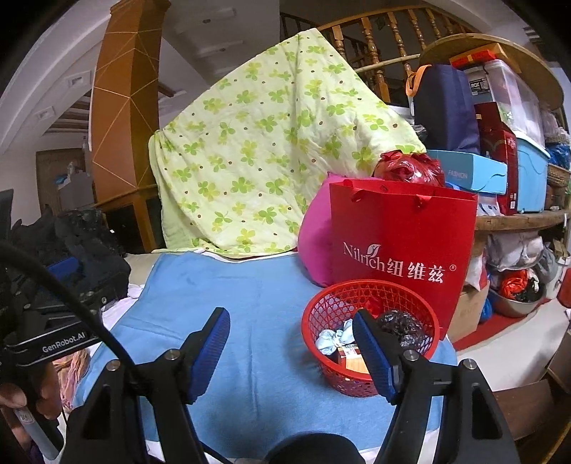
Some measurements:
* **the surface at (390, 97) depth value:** 1113 millimeters
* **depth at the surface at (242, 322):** 560 millimeters
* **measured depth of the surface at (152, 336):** 515 millimeters
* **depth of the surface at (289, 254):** 1002 millimeters
